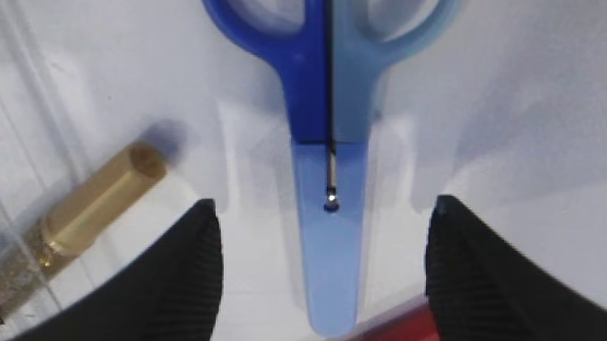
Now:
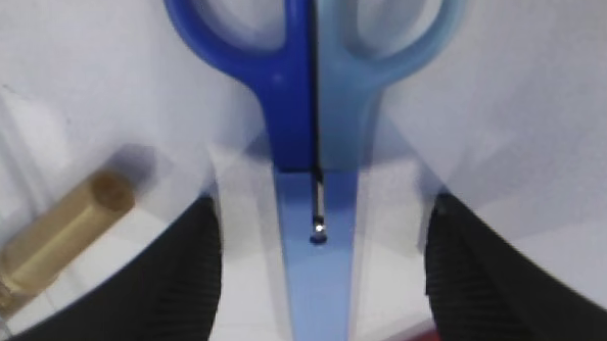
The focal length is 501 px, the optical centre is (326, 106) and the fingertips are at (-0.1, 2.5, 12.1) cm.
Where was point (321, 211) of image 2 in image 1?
[333, 181]
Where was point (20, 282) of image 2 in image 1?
[63, 243]
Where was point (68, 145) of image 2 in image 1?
[108, 119]
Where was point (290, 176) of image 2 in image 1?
[306, 147]
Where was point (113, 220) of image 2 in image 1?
[147, 187]
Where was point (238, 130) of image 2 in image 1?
[260, 105]
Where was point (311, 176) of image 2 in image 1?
[325, 148]
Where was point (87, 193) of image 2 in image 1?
[124, 161]
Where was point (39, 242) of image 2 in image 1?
[78, 209]
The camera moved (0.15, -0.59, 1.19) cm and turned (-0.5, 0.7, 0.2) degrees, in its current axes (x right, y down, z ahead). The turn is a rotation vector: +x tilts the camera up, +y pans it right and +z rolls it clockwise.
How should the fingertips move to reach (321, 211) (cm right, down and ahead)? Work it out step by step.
In image 1: (333, 181)
Lens distortion: small
Corrected for the turn = (333, 181) rotated by (0.5, -0.7, -0.2) degrees = (327, 177)
Shift in y = 177 − 211 = -34 px
Pixels from centre = 177 − 106 = 71 px
Depth = (focal length × move down − pixels from centre × move ahead) ÷ shift = (501 × (-0.59) − 71 × 1.19) ÷ (-34) = (-295.59 − 84.49) ÷ (-34) = -380.08 ÷ (-34) = 11.2 cm
Right of the camera = (x − centre x) × depth ÷ focal length = (321 − 326) × 11.2 ÷ 501 = -0.1 cm
Down from the camera = (y − centre y) × depth ÷ focal length = (211 − 106) × 11.2 ÷ 501 = 2.3 cm
From the fingertips = (right, down, depth) − fingertips = (-0.1, 2.3, 11.2) − (-0.1, 2.5, 12.1) = (0.0, -0.2, -0.9) cm
Between the fingers? yes
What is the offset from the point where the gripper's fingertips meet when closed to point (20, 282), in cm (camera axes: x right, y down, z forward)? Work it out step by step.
In image 1: (63, 243)
Lens distortion: small
Corrected for the turn = (63, 243) rotated by (0.5, -0.7, -0.2) degrees = (56, 240)
Shift in y = 240 − 282 = -42 px
Pixels from centre = 240 − 106 = 134 px
Depth = (focal length × move down − pixels from centre × move ahead) ÷ shift = (501 × (-0.59) − 134 × 1.19) ÷ (-42) = (-295.59 − 159.46) ÷ (-42) = -455.05 ÷ (-42) = 10.8 cm
Right of the camera = (x − centre x) × depth ÷ focal length = (20 − 326) × 10.8 ÷ 501 = -6.6 cm
Down from the camera = (y − centre y) × depth ÷ focal length = (282 − 106) × 10.8 ÷ 501 = 3.8 cm
From the fingertips = (right, down, depth) − fingertips = (-6.6, 3.8, 10.8) − (-0.1, 2.5, 12.1) = (-6.5, 1.3, -1.3) cm
Between the fingers? no
